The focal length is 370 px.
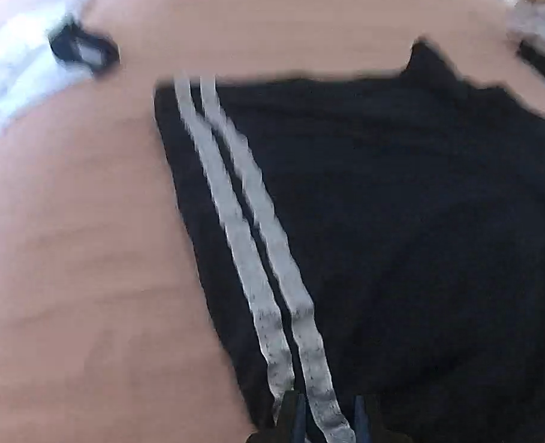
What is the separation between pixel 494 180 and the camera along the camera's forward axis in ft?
0.612

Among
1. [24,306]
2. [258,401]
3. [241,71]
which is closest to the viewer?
[258,401]

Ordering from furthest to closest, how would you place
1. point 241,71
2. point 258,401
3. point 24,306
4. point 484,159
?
point 241,71, point 484,159, point 24,306, point 258,401

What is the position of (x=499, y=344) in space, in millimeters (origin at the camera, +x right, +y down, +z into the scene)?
(99, 50, 133)

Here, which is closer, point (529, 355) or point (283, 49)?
point (529, 355)

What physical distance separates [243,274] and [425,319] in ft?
0.259

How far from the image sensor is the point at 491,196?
17.9cm

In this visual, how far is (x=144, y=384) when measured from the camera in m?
0.131

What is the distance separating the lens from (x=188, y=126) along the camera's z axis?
0.213 m

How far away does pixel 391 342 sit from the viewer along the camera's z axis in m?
0.134

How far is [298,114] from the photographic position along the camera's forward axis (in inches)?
8.62

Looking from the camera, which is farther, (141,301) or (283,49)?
(283,49)

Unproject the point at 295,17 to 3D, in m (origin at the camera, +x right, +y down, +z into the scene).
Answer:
(0.015, -0.216, 0.347)

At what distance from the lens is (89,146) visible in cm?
21.9

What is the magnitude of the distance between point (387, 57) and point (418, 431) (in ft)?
0.971

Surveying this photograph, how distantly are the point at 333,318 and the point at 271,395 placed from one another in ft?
0.127

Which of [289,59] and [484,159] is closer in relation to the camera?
[484,159]

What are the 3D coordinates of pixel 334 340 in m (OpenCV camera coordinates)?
(0.023, 0.045, 0.135)

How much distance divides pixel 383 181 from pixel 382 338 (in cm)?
8.5

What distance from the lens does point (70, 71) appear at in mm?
275

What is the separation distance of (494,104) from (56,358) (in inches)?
12.27

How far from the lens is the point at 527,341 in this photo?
5.23 inches

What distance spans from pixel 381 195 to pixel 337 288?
0.059m
